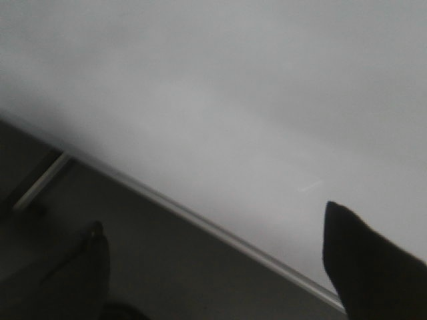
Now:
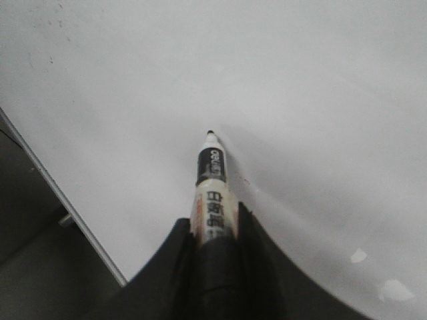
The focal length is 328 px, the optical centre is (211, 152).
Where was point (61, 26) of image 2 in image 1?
out of view
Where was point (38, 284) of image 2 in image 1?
[9, 265]
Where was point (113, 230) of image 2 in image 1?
[70, 113]
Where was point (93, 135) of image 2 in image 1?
[40, 39]
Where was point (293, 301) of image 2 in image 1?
on the gripper
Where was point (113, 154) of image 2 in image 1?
[58, 46]
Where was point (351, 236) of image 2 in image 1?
[198, 11]
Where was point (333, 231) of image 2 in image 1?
[190, 14]
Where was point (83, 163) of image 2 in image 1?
[36, 69]
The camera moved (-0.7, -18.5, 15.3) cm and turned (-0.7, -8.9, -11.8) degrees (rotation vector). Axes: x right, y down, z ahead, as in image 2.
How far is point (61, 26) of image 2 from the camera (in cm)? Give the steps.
Same point in image 1: out of view, so can't triangulate
Estimated depth ~ 32.2 cm
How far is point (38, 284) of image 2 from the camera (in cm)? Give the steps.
Same point in image 1: (9, 265)
Lens distortion: small
Without the rotation = (9, 265) rotated by (0.7, 8.9, 11.8) degrees = (58, 217)
Disparity in y = 217 - 284 = -67 px
Pixels from centre = 217 - 152 = 65 px
Depth = (focal length * move down - pixels from centre * move ahead) / disparity = (328 * (-18.5) - 65 * 15.3) / (-67) = (-6068 - 994.5) / (-67) = -7062.5 / (-67) = 105.4 cm
